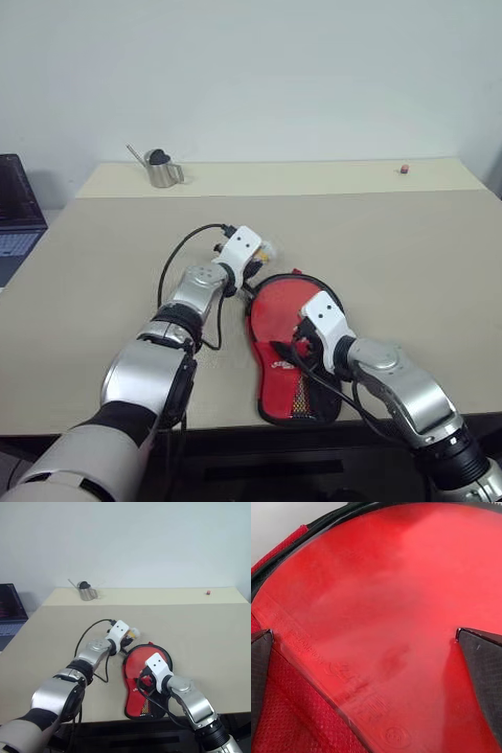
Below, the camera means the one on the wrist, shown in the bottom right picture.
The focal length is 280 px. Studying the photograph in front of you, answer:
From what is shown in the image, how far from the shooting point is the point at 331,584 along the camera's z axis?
4.43 inches

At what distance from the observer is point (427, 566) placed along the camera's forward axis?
12.1cm

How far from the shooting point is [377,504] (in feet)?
0.440

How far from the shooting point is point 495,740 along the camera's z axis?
3.65 inches

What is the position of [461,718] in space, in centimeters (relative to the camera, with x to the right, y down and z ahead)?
(2.7, 2.9, 9.5)

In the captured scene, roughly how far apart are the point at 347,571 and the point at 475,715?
7.1cm

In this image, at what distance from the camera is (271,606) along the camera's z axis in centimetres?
10.5

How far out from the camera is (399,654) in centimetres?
10.3

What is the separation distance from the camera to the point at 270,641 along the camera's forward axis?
9.5cm

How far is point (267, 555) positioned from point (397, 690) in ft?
0.260

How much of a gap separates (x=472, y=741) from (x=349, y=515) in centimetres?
10.6

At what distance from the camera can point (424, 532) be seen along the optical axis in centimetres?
12.9

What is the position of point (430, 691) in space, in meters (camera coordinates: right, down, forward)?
(0.018, 0.022, 0.099)

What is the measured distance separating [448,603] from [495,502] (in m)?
0.076

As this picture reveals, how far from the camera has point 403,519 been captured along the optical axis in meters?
0.132

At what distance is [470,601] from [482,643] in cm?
3.0

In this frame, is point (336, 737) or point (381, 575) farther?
point (381, 575)

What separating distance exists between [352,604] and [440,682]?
4.3 cm

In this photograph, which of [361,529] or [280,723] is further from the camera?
[361,529]

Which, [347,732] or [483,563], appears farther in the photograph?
[483,563]

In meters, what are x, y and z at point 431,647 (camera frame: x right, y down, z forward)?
(0.020, 0.007, 0.106)
